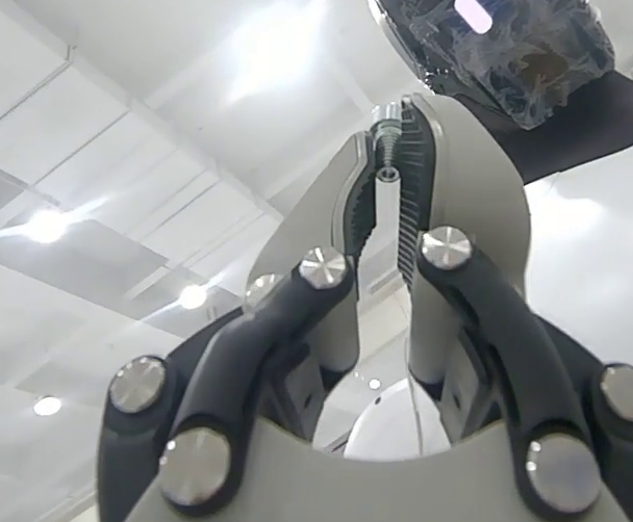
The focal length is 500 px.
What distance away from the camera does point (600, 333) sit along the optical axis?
263 millimetres

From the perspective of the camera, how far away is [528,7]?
0.33 metres

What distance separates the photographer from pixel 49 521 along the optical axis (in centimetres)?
735.3

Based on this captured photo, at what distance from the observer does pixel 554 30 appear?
0.32 meters

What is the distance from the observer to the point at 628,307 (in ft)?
0.83

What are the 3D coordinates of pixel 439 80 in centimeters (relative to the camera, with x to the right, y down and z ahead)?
(10.5, -14.6, 38.3)

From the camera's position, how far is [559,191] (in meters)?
0.33

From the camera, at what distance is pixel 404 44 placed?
38.2 centimetres

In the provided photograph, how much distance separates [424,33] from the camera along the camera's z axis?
1.185 ft

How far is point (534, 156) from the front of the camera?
14.56 inches

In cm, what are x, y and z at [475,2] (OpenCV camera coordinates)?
(12.3, -19.2, 33.6)

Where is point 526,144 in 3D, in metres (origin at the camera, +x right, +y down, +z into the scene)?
(0.170, -0.090, 0.373)
